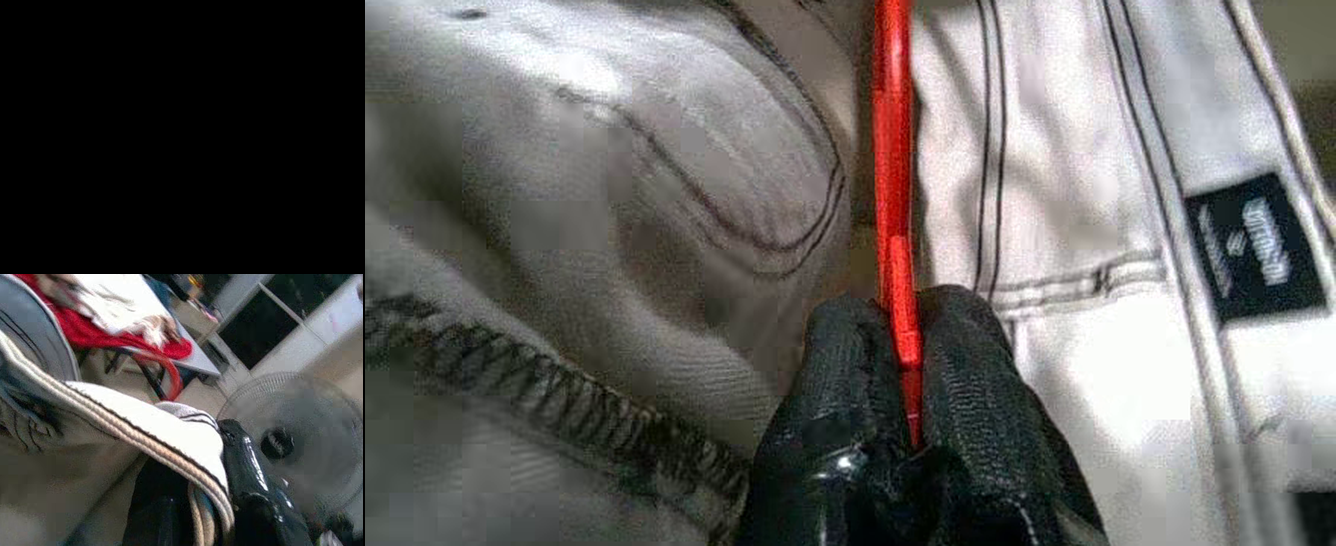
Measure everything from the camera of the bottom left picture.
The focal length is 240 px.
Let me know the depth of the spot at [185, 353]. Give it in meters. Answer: ~0.775 m
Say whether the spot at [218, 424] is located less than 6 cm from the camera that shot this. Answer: no
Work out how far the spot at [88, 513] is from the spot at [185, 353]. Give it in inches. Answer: ~28.2 in
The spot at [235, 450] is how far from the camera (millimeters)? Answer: ~66 mm
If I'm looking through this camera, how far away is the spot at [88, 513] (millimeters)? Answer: ~95 mm
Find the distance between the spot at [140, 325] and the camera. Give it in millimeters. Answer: ~576 mm
